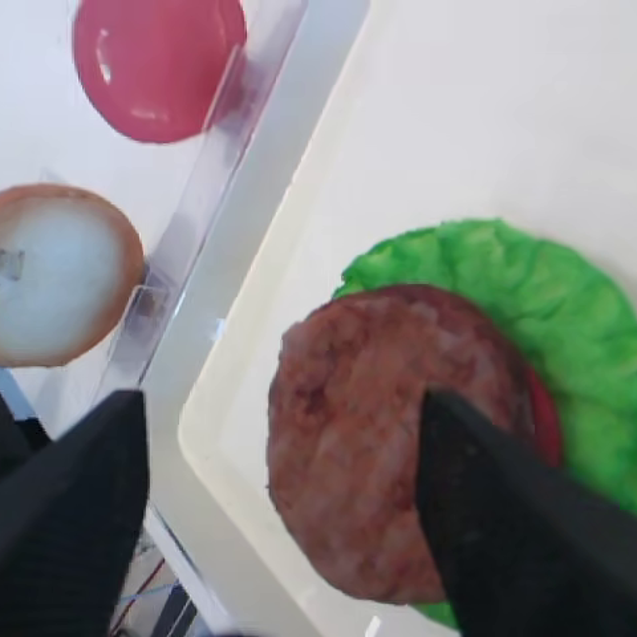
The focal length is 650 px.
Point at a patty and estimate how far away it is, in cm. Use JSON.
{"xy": [361, 364], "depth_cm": 18.7}
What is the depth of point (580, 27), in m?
0.204
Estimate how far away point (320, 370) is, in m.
0.195
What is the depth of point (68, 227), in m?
0.298
